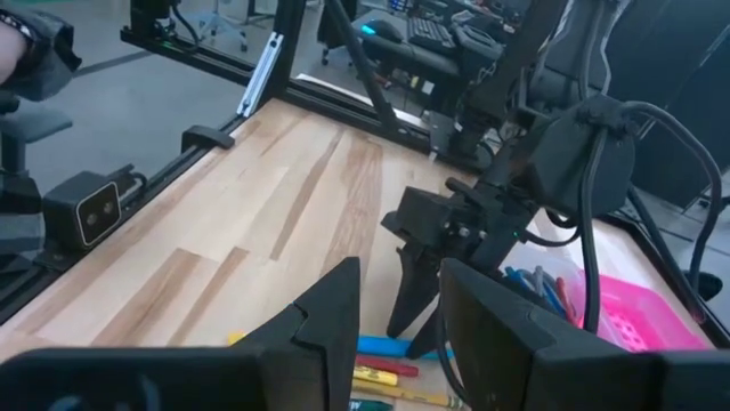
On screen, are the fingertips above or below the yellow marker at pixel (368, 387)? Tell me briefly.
In the photo, the fingertips are above the yellow marker at pixel (368, 387).

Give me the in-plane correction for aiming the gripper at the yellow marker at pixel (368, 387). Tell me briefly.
0.009m left and 0.176m down, then it's aligned.

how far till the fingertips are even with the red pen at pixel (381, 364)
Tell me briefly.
0.147m in the pointing direction.

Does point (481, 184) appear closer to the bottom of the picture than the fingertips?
No.

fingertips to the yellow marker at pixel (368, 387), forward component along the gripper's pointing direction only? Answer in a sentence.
The yellow marker at pixel (368, 387) is 0.125m ahead.

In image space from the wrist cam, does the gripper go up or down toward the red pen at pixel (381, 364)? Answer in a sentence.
The answer is down.

